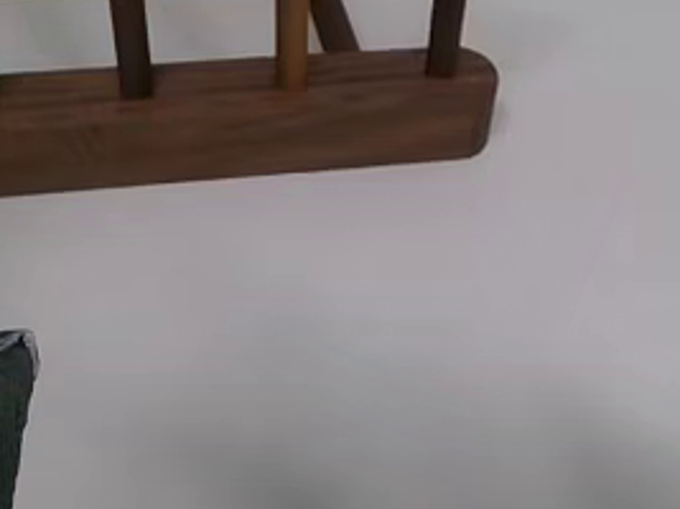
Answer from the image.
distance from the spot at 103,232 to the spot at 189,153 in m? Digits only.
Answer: 0.028
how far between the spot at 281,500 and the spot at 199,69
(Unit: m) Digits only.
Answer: 0.115
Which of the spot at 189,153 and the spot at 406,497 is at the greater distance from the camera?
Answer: spot at 189,153
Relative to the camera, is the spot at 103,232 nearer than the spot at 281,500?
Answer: no
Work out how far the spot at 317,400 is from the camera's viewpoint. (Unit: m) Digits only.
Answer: 0.185
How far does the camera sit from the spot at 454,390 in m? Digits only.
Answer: 0.187
